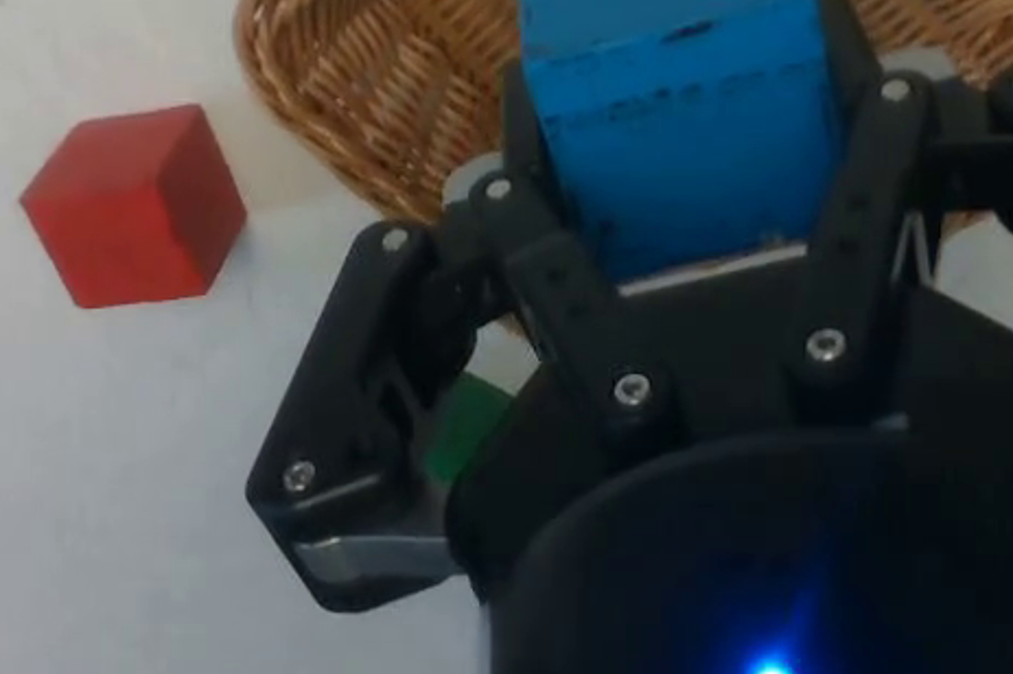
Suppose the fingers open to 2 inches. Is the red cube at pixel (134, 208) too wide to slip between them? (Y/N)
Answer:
Y
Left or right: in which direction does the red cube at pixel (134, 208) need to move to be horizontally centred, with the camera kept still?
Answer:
Right
